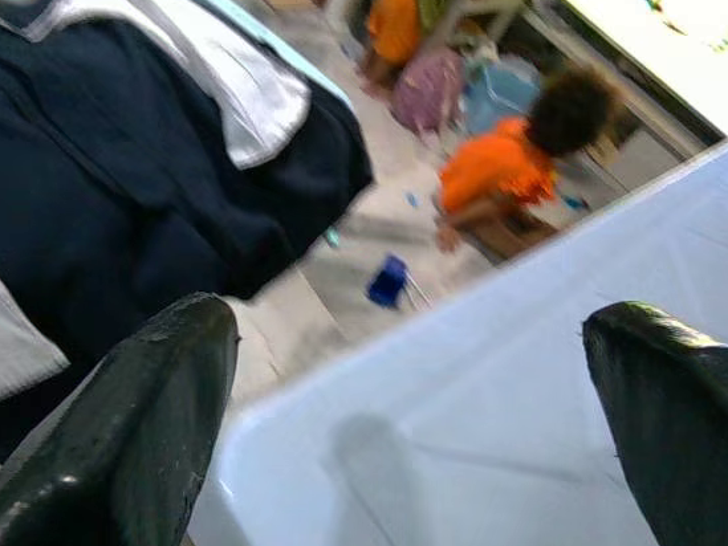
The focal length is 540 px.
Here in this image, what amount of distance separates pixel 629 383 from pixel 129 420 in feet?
0.244

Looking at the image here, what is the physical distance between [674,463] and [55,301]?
354 millimetres

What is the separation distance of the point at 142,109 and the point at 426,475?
33.4 cm

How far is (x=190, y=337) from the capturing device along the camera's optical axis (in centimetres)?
7.9

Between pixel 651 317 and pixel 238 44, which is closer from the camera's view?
pixel 651 317

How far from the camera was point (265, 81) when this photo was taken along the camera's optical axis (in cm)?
47.1

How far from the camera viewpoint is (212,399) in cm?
9.0

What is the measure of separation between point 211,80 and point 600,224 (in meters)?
0.326

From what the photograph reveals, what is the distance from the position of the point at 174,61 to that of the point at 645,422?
456 mm

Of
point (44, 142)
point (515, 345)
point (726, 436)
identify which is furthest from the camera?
point (44, 142)

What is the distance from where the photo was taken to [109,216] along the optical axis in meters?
0.353

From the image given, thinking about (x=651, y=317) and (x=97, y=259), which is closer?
(x=651, y=317)

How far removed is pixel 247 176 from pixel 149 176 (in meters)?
0.104

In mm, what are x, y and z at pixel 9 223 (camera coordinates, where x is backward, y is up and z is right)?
(-320, 29, -209)

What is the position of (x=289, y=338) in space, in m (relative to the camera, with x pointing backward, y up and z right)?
(-1.042, -0.129, -0.143)

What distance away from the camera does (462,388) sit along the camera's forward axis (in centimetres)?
22.7

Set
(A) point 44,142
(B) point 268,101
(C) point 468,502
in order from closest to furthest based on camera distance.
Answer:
(C) point 468,502 → (A) point 44,142 → (B) point 268,101

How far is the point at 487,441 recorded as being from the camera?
0.214 m

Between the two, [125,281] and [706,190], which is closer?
[125,281]

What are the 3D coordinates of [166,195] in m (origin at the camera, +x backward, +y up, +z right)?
(-0.375, 0.053, -0.137)

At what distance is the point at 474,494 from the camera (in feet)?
0.646

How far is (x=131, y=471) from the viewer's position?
61 millimetres

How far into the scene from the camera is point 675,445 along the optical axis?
7.4 centimetres
